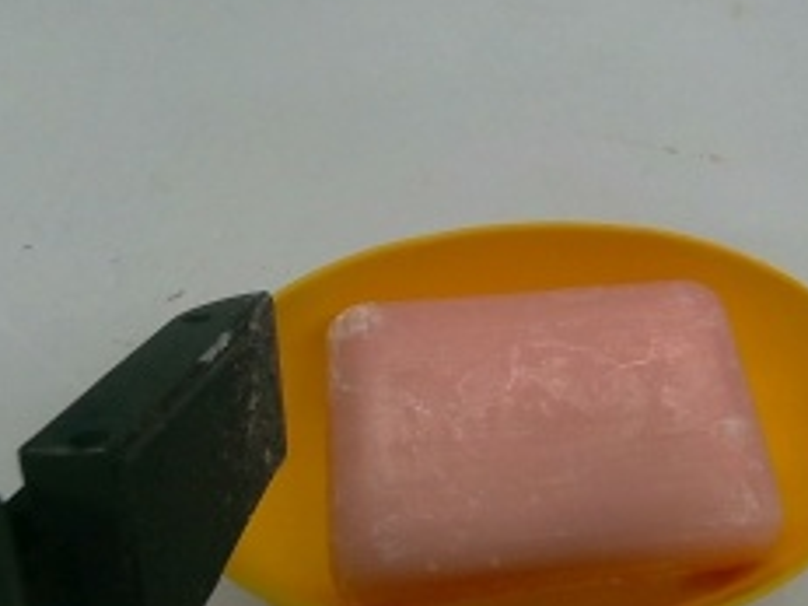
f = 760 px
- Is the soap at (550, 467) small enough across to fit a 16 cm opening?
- yes
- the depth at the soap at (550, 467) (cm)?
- 12.5 cm
